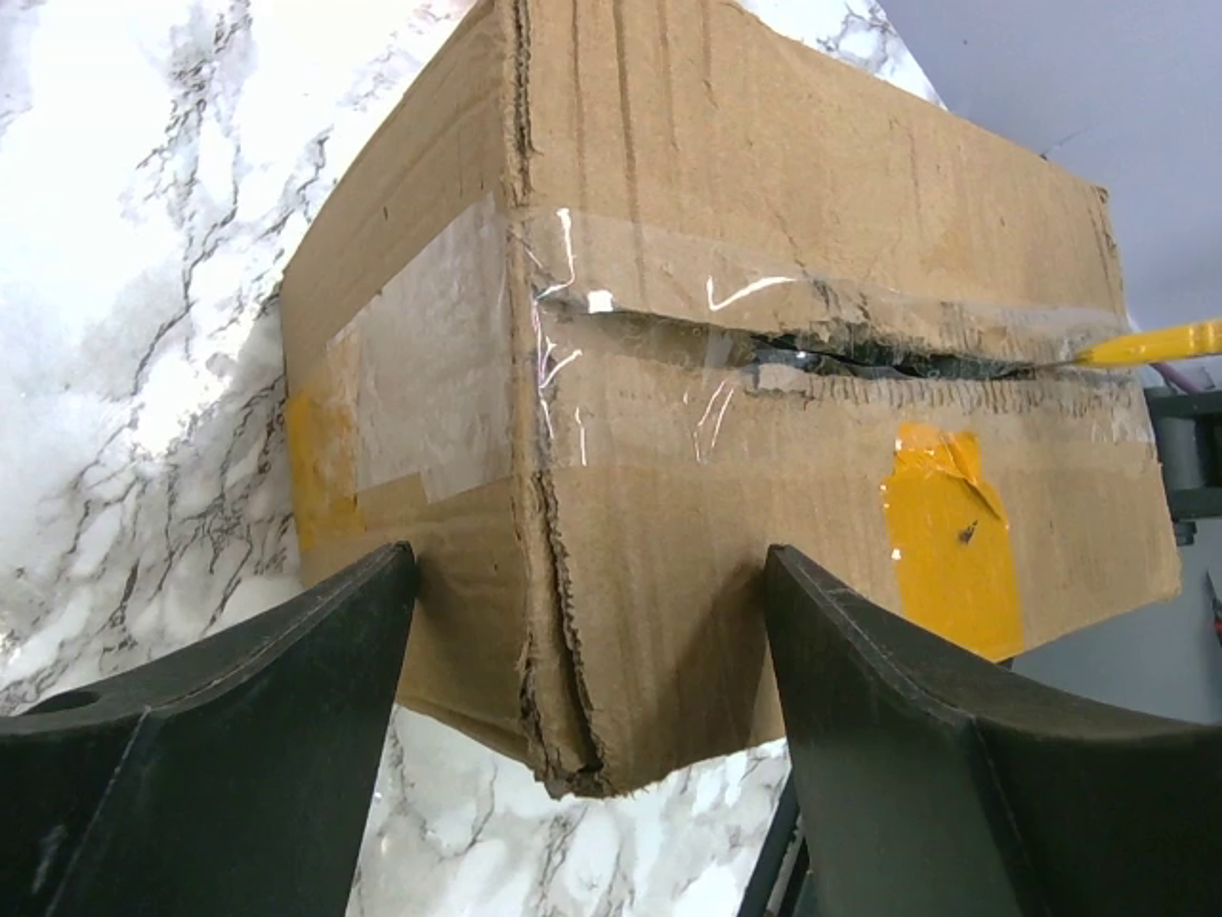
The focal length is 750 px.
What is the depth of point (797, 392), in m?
0.16
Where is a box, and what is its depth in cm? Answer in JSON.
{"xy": [663, 297], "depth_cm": 13.8}
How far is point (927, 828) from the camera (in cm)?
7.1
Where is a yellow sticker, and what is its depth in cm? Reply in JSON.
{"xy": [948, 526], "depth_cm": 18.5}
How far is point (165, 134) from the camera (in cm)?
25.8
